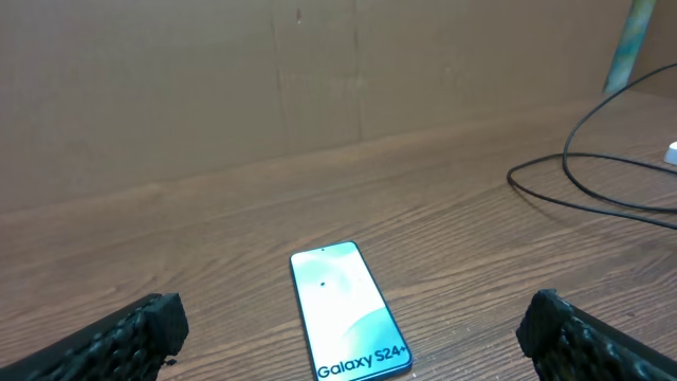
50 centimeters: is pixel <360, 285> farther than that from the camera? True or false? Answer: false
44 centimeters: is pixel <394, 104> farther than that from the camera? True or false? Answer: true
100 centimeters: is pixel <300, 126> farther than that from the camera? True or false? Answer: false
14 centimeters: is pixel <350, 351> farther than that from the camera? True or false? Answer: true
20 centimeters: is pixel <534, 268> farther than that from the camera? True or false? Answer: true
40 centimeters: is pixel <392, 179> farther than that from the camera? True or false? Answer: true
